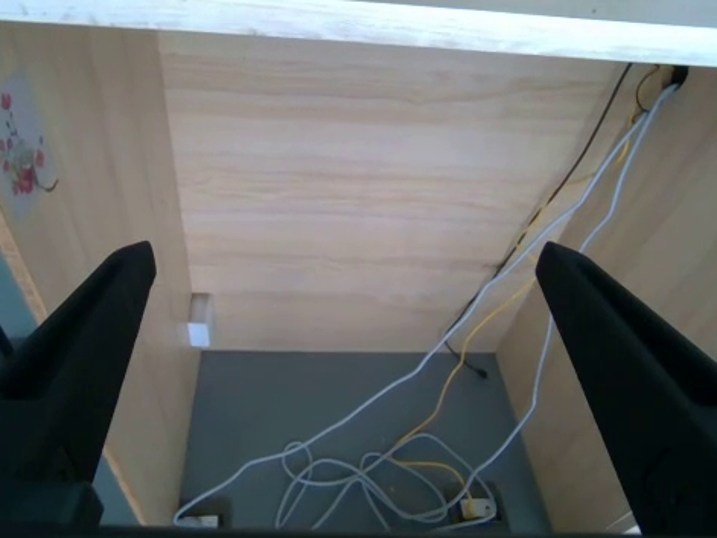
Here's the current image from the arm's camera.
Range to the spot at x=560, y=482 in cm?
104.9
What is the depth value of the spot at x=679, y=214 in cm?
78.6
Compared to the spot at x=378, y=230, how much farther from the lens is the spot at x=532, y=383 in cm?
16.6
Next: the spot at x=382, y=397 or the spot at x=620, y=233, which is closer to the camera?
spot at x=620, y=233
